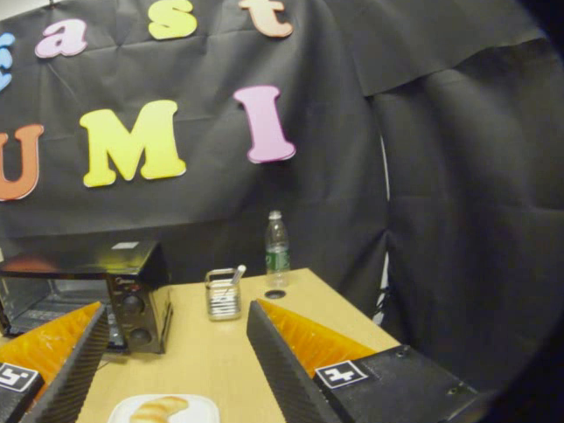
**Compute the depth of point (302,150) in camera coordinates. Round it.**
96 centimetres

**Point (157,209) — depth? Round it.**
83 centimetres

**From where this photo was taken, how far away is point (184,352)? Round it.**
43 centimetres

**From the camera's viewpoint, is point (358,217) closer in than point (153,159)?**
No

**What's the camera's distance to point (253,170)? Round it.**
90 centimetres

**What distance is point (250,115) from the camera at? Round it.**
90 centimetres

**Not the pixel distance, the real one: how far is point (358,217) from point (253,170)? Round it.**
42 centimetres

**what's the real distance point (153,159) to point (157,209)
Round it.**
19 centimetres

